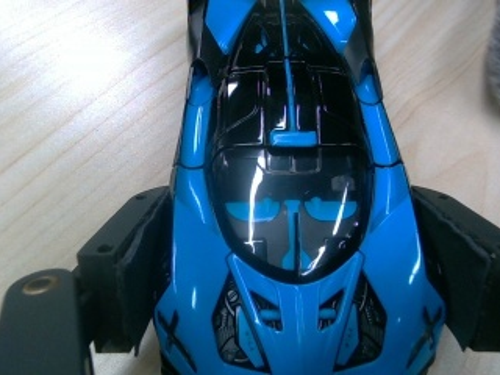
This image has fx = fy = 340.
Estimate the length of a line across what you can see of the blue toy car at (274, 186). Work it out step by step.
Real size ≈ 5.6 cm
Opposite edges: (172, 186), (408, 186)
Apparent size = 408 - 172 = 236 px
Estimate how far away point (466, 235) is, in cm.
6.9
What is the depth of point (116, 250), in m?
0.06
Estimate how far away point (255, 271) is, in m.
0.07
